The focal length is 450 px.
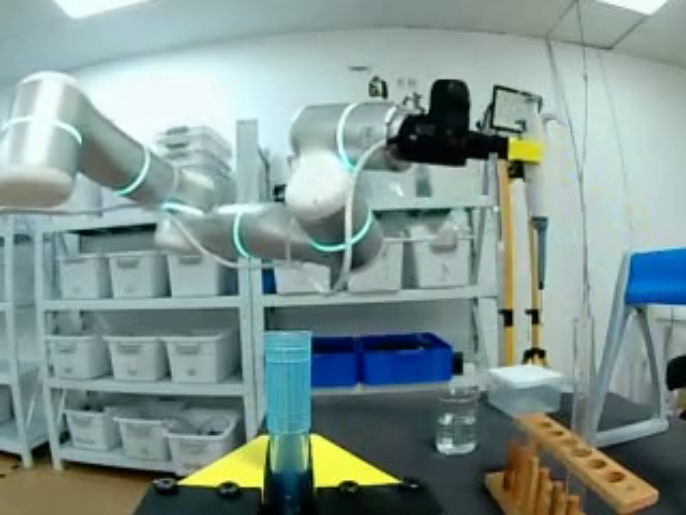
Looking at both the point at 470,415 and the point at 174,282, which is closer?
the point at 470,415

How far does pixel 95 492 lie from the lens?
1749mm

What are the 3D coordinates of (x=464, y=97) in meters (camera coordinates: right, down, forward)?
(0.157, -0.202, 0.537)

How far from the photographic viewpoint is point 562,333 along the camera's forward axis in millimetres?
2576

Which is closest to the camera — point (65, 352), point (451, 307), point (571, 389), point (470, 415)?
point (470, 415)

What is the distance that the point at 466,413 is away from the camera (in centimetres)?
58.4

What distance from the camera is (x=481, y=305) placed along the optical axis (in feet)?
8.219

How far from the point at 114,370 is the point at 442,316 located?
1.829 meters

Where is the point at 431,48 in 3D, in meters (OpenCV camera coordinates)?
(0.606, -1.359, 2.701)

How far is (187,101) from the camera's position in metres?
2.647

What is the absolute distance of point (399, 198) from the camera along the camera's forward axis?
209.2cm

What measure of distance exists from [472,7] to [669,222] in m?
2.033

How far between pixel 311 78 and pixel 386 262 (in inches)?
54.18

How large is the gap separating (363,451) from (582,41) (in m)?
3.272

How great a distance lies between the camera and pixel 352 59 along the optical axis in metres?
2.684

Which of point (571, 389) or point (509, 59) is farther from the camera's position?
point (509, 59)

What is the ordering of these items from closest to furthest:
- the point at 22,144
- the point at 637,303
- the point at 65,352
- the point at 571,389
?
the point at 22,144 < the point at 637,303 < the point at 571,389 < the point at 65,352

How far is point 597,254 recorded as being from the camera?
2.636 metres

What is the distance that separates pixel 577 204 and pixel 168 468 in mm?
2834

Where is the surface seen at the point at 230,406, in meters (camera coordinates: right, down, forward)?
(-0.602, 0.810, 2.312)

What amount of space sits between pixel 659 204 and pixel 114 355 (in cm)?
361.4

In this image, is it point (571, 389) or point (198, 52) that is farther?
point (198, 52)

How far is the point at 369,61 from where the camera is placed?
2685mm
